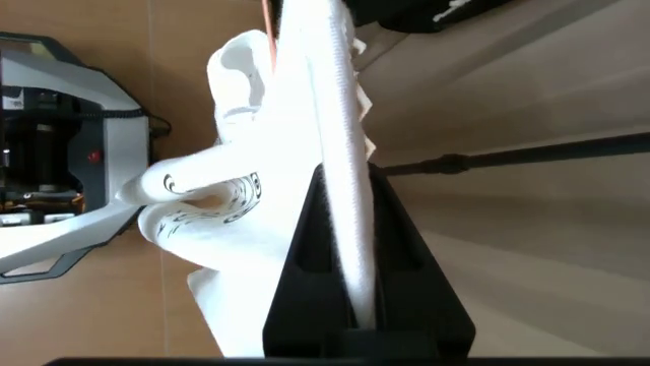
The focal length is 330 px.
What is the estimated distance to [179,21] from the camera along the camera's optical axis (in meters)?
1.09

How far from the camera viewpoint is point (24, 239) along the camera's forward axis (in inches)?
29.88

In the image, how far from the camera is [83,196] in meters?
0.84

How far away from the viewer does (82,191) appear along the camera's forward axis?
0.85 meters

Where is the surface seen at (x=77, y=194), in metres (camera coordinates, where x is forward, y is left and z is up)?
(0.852, 0.649, -0.028)

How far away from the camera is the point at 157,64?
1072mm

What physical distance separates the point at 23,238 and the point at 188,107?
1.905ft

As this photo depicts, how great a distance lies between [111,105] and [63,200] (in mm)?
280

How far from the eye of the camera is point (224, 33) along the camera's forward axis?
3.794 feet

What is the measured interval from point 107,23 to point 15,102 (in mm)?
396

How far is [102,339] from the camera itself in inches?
39.59

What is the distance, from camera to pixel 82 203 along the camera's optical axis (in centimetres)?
85.2

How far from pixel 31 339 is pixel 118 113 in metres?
0.71

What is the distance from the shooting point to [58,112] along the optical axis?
81.0cm

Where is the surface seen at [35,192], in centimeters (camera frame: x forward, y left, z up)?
(81.1, 72.7, -2.2)

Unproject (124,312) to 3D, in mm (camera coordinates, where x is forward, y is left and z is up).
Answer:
(1029, 634, -411)

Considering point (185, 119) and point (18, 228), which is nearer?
point (18, 228)

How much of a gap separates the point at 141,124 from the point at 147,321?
0.64m

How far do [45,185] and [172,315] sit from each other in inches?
21.75
